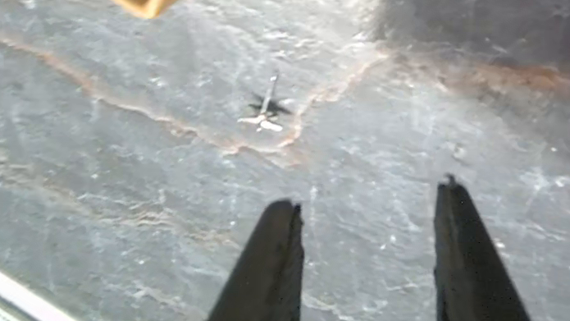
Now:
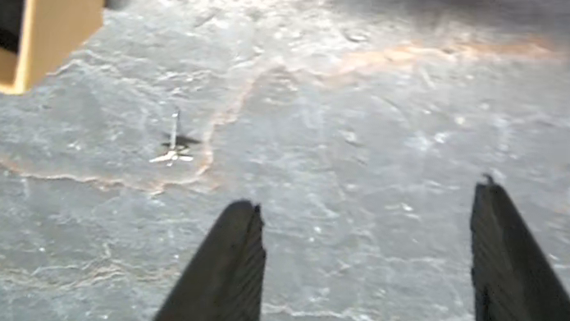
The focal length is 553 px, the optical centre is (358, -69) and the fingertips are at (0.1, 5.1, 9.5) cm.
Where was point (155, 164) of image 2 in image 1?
[238, 123]
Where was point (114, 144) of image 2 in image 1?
[199, 91]
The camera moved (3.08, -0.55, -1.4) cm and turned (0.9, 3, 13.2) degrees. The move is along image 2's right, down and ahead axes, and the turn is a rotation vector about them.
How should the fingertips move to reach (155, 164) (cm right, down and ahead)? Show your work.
In image 1: (238, 123)
Lens distortion: small
Corrected for the turn = (238, 123) rotated by (-0.9, -3, -13.2) degrees = (256, 161)
Parallax in x = 256 - 155 = 101 px
Pixels from centre = 256 - 358 = -102 px
Depth = (focal length * move right - pixels from centre * move ahead) / parallax = (553 * 3.08 - (-102) * (-1.4)) / 101 = (1703.24 - 142.8) / 101 = 1560.44 / 101 = 15.4 cm
Right of the camera: about -5.7 cm
Down from the camera: about 6.0 cm
Offset = (right, down, depth) - fingertips = (-5.7, 6.0, 15.4) - (0.1, 5.1, 9.5) = (-5.8, 0.9, 5.9) cm
Between the fingers? no
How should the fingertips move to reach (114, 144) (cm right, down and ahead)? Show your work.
In image 1: (199, 91)
Lens distortion: small
Corrected for the turn = (199, 91) rotated by (-0.9, -3, -13.2) degrees = (209, 139)
Parallax in x = 209 - 114 = 95 px
Pixels from centre = 209 - 358 = -149 px
Depth = (focal length * move right - pixels from centre * move ahead) / parallax = (553 * 3.08 - (-149) * (-1.4)) / 95 = (1703.24 - 208.6) / 95 = 1494.64 / 95 = 15.7 cm
Right of the camera: about -6.9 cm
Down from the camera: about 5.7 cm
Offset = (right, down, depth) - fingertips = (-6.9, 5.7, 15.7) - (0.1, 5.1, 9.5) = (-7.0, 0.6, 6.2) cm
Between the fingers? no
